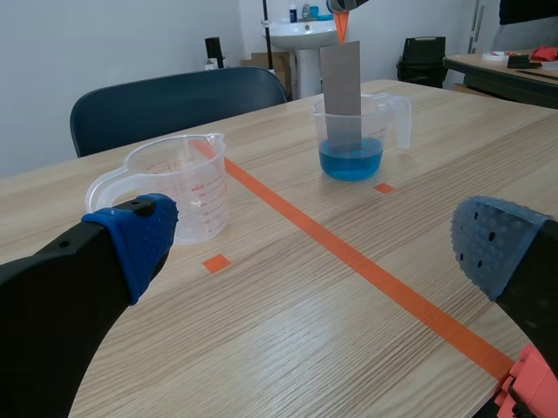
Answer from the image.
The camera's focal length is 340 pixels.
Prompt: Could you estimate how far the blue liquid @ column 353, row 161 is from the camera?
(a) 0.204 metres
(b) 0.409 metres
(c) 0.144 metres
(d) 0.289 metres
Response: (b) 0.409 metres

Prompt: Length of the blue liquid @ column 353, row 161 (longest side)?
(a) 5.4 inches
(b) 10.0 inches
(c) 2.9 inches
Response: (c) 2.9 inches

